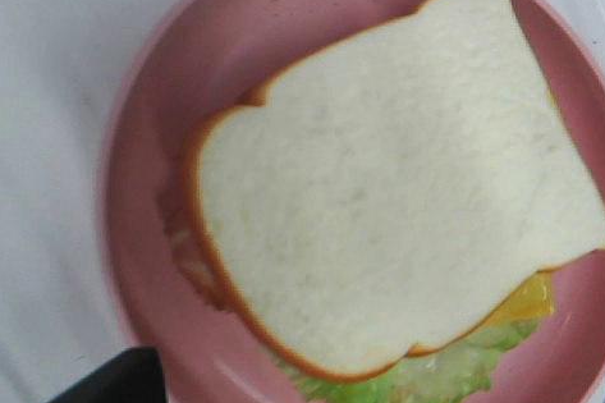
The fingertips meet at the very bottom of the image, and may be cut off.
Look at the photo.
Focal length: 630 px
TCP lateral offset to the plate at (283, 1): left 3 cm
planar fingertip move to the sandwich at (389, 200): right 0 cm; up 1 cm
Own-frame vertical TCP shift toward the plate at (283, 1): up
